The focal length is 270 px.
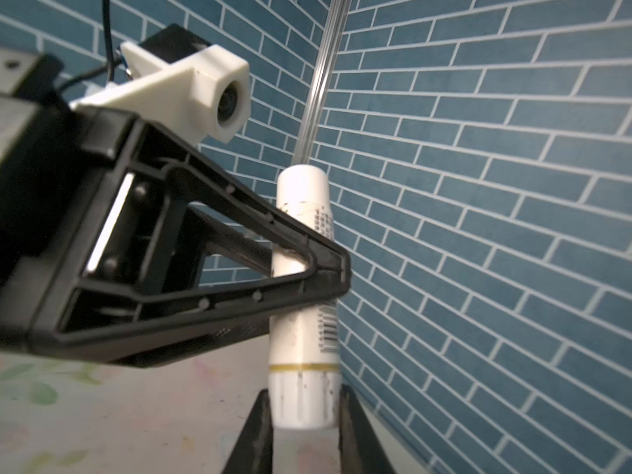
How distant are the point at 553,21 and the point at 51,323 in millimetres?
616

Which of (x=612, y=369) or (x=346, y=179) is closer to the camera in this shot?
(x=612, y=369)

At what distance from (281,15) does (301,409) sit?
735mm

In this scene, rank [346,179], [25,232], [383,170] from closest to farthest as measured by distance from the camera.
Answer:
[25,232]
[383,170]
[346,179]

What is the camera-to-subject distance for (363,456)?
63 mm

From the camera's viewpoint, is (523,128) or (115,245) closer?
(115,245)

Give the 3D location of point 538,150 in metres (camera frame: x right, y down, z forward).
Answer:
(0.325, -0.118, 0.416)

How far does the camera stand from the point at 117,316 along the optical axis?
0.209 ft

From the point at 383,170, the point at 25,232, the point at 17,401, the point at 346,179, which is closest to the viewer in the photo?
the point at 25,232

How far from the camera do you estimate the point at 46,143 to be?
0.196ft

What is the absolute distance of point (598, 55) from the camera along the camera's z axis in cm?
38.0

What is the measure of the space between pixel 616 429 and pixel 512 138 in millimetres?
387

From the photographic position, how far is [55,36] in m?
0.388

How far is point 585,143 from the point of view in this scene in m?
0.382

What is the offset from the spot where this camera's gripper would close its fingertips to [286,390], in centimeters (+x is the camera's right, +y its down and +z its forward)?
(-0.3, -1.0, -1.1)

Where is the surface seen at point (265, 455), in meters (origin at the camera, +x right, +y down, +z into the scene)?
(-0.013, 0.053, 0.067)

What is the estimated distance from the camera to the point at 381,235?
0.591 metres

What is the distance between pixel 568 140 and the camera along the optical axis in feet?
1.293

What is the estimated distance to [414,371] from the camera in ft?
1.727

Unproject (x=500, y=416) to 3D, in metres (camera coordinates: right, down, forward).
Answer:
(0.291, 0.266, 0.428)

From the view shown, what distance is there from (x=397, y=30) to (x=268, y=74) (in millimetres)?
287

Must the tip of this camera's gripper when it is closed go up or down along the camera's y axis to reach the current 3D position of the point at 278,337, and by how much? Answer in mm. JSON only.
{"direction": "up", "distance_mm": 23}

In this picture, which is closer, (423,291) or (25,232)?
(25,232)

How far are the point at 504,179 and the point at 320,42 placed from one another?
53.5 centimetres

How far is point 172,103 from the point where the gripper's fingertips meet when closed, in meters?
0.128

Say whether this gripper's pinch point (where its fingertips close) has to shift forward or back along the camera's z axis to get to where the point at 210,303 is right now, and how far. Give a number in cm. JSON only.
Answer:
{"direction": "back", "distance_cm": 1.9}
